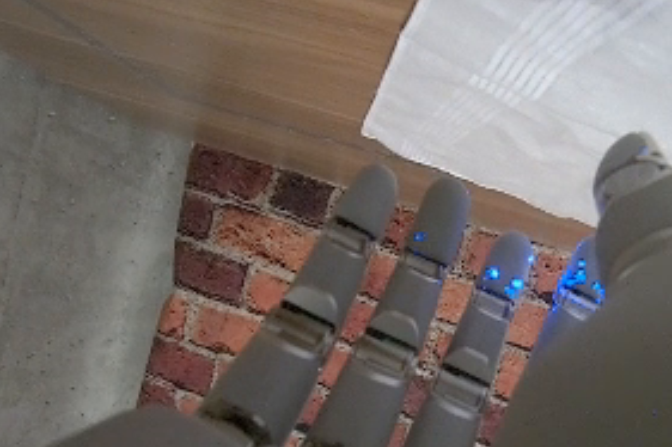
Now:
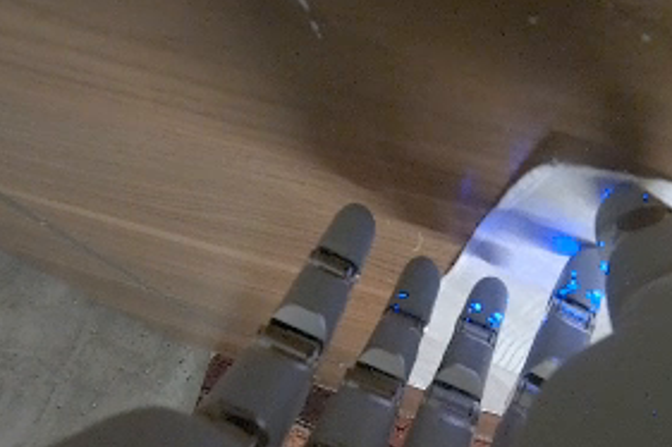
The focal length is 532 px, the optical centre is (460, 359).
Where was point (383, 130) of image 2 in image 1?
out of view
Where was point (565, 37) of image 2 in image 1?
out of view
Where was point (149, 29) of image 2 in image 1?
out of view
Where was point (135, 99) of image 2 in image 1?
out of view
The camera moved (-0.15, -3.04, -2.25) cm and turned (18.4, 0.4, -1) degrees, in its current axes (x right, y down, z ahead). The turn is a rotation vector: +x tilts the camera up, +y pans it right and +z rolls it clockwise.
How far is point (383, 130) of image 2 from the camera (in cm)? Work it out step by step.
Match in image 1: out of view, so can't triangulate
Depth ≈ 15.1 cm
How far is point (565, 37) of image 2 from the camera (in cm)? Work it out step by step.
Match in image 1: out of view, so can't triangulate
Depth ≈ 10.4 cm
